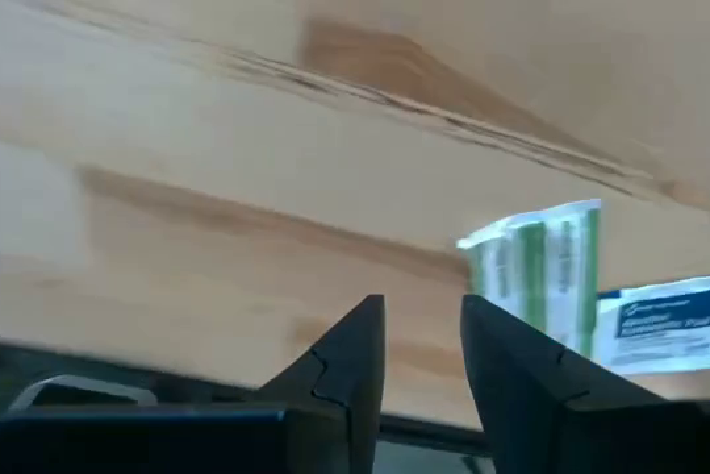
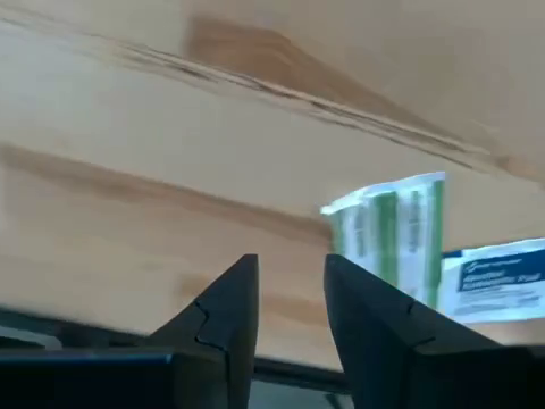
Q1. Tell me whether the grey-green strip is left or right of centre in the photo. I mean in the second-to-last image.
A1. right

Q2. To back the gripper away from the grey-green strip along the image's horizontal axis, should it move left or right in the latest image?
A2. left

